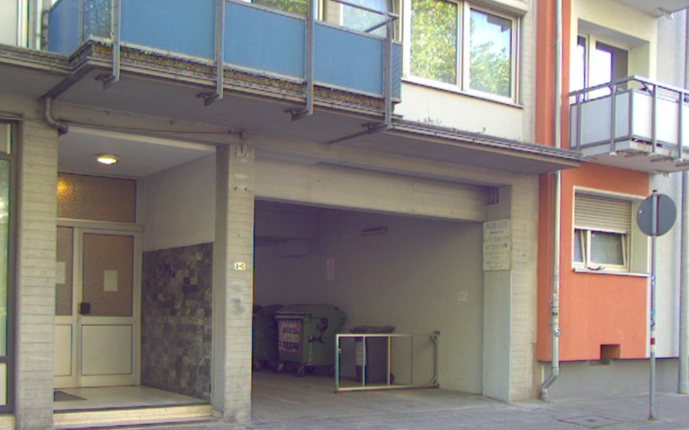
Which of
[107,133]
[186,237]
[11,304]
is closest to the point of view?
[11,304]

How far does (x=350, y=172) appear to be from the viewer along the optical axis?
11.4 meters

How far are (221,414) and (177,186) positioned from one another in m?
3.12

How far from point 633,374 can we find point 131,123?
10441 millimetres

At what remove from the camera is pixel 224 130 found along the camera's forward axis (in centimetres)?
950

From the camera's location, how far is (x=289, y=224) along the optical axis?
16.3 meters

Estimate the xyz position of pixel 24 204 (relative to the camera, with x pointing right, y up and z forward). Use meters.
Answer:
(-3.42, 0.13, 7.78)

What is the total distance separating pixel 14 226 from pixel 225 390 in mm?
3229

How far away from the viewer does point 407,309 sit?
1447cm

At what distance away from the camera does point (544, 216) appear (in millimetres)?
13031

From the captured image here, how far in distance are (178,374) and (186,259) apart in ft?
4.98

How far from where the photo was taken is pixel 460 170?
12.1 meters

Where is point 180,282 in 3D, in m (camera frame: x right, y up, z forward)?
(-2.18, -0.85, 9.84)

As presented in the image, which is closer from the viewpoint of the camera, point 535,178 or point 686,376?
point 535,178

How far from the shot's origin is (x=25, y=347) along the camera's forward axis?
25.1 ft

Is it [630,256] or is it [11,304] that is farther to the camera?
[630,256]

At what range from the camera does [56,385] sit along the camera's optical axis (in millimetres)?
10192

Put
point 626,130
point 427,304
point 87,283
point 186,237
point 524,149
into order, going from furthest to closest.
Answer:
point 427,304
point 626,130
point 524,149
point 87,283
point 186,237

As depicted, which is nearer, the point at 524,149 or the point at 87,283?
the point at 87,283

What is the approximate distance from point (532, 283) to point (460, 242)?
1.38m

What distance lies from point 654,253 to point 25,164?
11.5m

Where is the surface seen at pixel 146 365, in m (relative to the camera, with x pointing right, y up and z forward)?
(-2.97, -2.17, 11.00)

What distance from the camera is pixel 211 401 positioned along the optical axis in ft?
30.1
